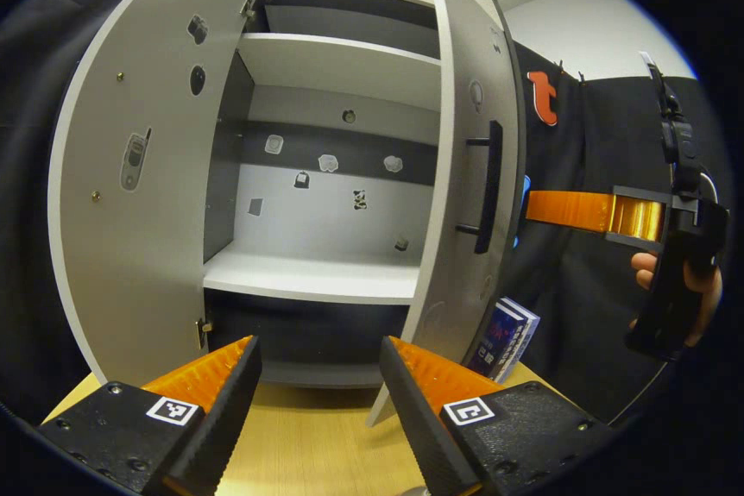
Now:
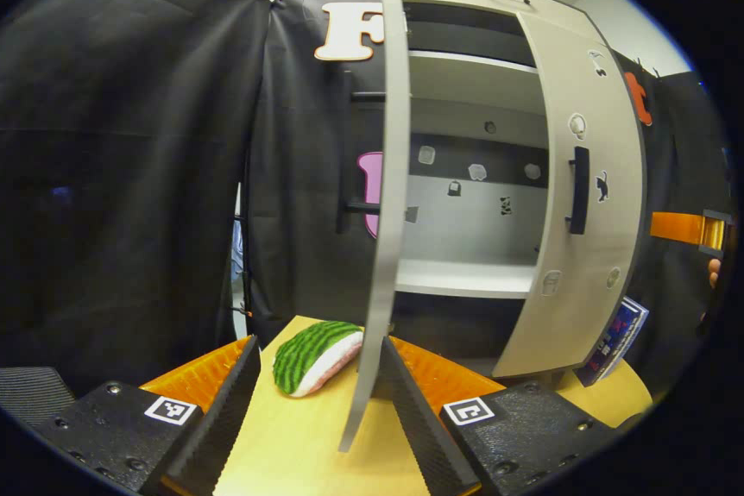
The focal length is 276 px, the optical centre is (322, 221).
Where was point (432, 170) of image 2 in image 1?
[279, 160]
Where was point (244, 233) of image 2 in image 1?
hidden
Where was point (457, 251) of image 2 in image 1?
[304, 248]
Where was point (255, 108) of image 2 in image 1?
hidden
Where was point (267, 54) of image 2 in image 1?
hidden
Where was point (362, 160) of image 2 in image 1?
hidden
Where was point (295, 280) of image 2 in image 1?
hidden
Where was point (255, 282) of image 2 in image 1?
hidden
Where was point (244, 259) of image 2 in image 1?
hidden
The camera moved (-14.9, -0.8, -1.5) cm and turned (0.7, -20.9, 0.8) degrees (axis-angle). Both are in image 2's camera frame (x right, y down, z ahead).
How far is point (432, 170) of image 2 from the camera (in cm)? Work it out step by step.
In image 1: (279, 160)
Lens distortion: too large to triangulate
Depth by eye ≈ 61.6 cm
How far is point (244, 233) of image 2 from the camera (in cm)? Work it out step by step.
In image 1: hidden, so can't triangulate
Depth by eye ≈ 72.2 cm
